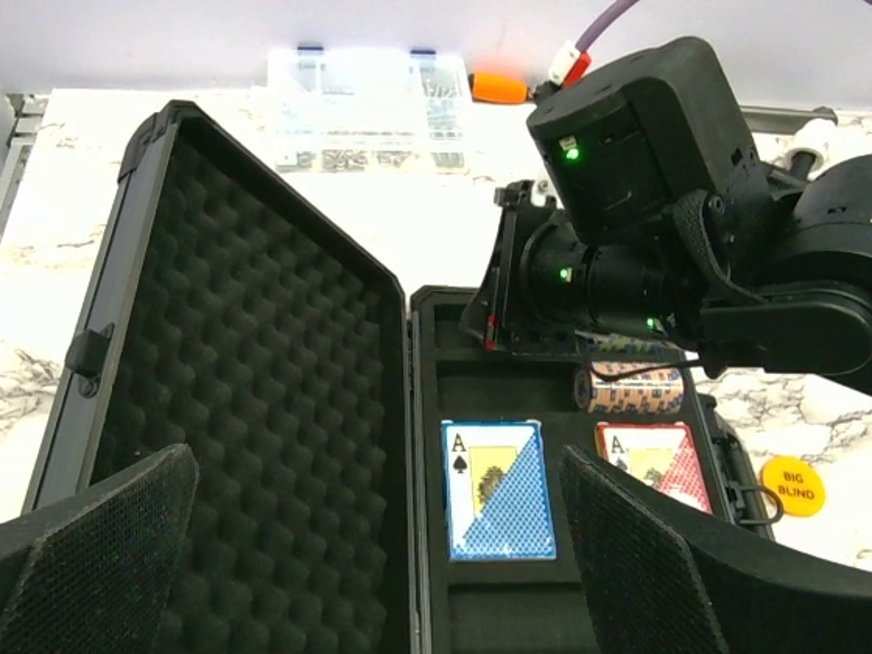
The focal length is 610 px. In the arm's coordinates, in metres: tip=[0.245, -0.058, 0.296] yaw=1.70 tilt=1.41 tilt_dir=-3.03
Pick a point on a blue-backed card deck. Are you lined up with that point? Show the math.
Blue-backed card deck: pixel (494, 460)
Where the gripper would land if lowered vertically: (358, 618)
Offset right in the image ≈ 0.084 m
Offset up in the image ≈ 0.100 m
Image right, in the arm's axes = (cos(yaw), sin(yaw)) = (cos(1.70), sin(1.70)) = (-0.129, 0.992)
Image up, in the arm's axes = (-sin(yaw), cos(yaw)) = (-0.992, -0.129)
Move = offset right × image right + offset up × image up = 0.084 × (-0.129, 0.992) + 0.100 × (-0.992, -0.129) = (-0.110, 0.070) m
New position = tip + move = (0.245, -0.058) + (-0.110, 0.070) = (0.135, 0.012) m
Length of the move = √((-0.110)² + 0.070²) = 0.130 m
Lined up (within 0.02 m)? 0.130 ≥ 0.02, so no
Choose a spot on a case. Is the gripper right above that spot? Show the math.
Case: pixel (245, 335)
Where the gripper would land if lowered vertically: (358, 618)
Offset right in the image ≈ -0.070 m
Offset up in the image ≈ 0.137 m
Image right, in the arm's axes = (cos(yaw), sin(yaw)) = (cos(1.70), sin(1.70)) = (-0.129, 0.992)
Image up, in the arm's axes = (-sin(yaw), cos(yaw)) = (-0.992, -0.129)
Move = offset right × image right + offset up × image up = -0.070 × (-0.129, 0.992) + 0.137 × (-0.992, -0.129) = (-0.127, -0.087) m
New position = tip + move = (0.245, -0.058) + (-0.127, -0.087) = (0.118, -0.145) m
Length of the move = √((-0.127)² + (-0.087)²) = 0.154 m
Lined up (within 0.02 m)? 0.154 ≥ 0.02, so no
